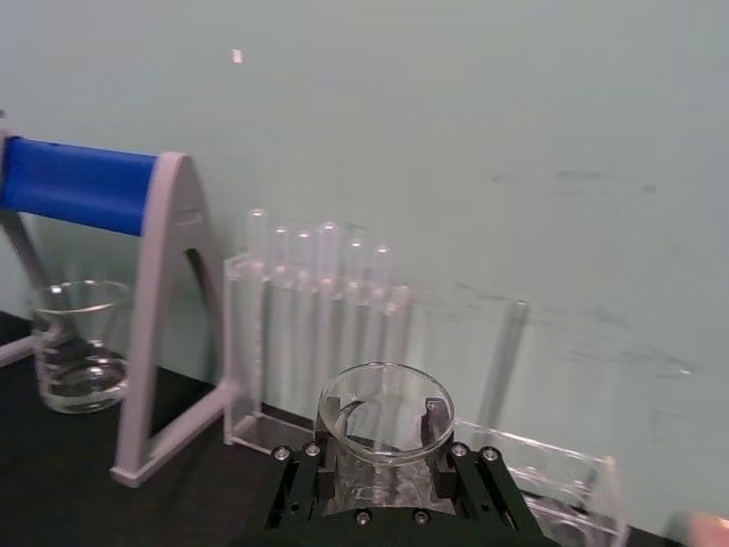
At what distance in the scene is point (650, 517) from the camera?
1.233 feet

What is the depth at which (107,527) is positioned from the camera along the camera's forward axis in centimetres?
34.2

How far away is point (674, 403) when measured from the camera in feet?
1.13

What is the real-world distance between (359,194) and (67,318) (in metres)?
0.30

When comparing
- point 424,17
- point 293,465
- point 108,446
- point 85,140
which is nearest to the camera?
point 293,465

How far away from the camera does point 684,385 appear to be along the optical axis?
0.34m

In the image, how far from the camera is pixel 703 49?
28.4cm

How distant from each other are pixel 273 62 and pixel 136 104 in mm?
178

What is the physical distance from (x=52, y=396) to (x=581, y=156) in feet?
1.76

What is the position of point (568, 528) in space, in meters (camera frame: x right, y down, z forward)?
(0.168, 0.207, 0.361)

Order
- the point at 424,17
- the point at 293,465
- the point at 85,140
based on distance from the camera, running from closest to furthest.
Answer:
1. the point at 293,465
2. the point at 424,17
3. the point at 85,140

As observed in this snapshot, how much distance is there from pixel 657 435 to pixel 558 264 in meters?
0.16

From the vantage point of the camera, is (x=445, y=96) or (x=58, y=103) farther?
(x=58, y=103)

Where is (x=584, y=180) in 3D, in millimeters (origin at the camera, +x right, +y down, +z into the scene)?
(164, -69, 329)

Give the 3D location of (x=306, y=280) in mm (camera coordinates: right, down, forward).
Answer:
(-46, 6, 378)

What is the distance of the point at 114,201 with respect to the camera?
0.38m

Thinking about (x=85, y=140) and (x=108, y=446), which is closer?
(x=108, y=446)

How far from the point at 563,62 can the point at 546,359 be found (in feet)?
0.76

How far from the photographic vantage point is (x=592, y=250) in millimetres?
339

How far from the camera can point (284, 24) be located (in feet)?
1.27

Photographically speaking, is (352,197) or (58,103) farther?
(58,103)

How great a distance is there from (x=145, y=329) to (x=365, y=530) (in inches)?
12.68

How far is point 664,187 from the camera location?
1.018 ft
